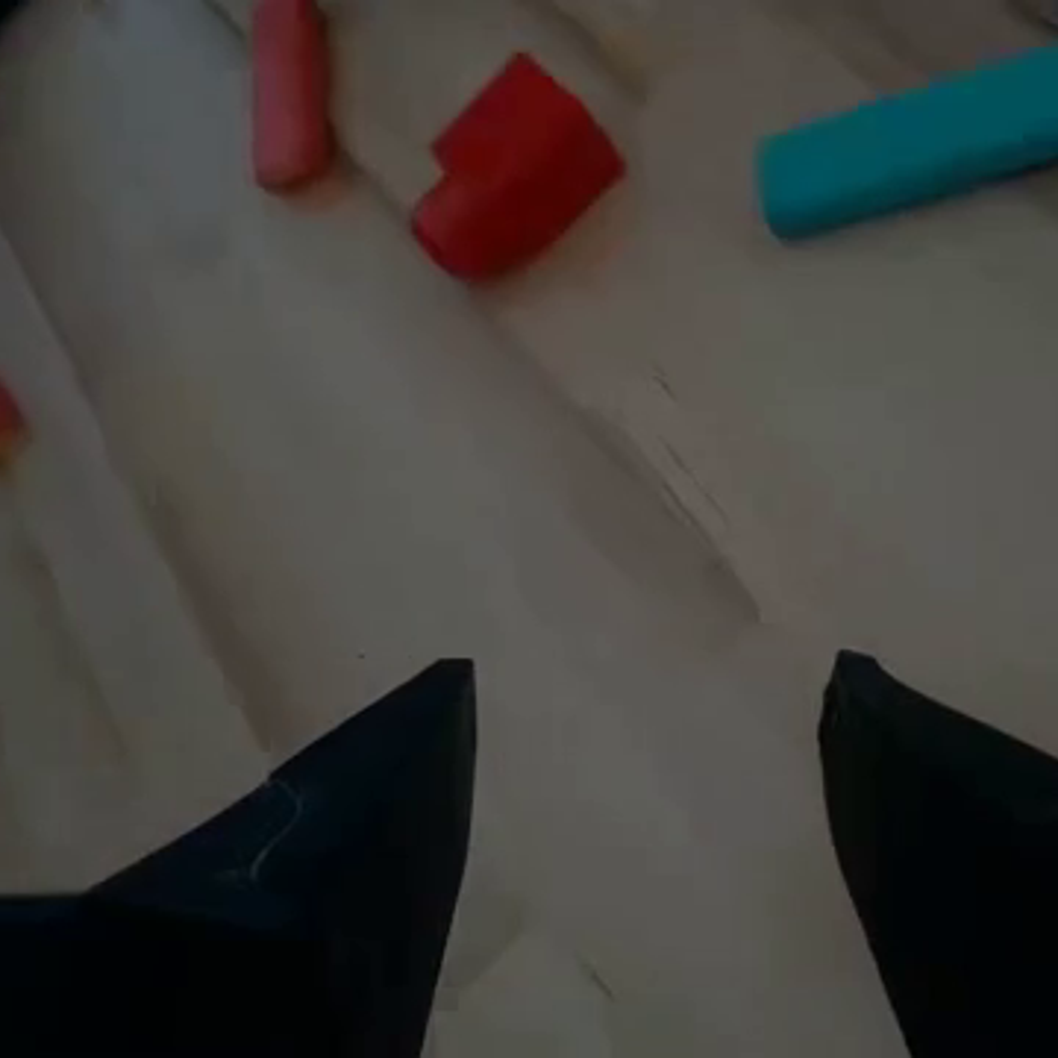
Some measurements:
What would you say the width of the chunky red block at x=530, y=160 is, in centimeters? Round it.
About 6 cm, judging by the image.

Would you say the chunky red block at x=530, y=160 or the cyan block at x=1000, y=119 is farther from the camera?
The chunky red block is deeper.

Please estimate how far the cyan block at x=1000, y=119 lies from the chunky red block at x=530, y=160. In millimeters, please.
Roughly 116 mm in a straight line.

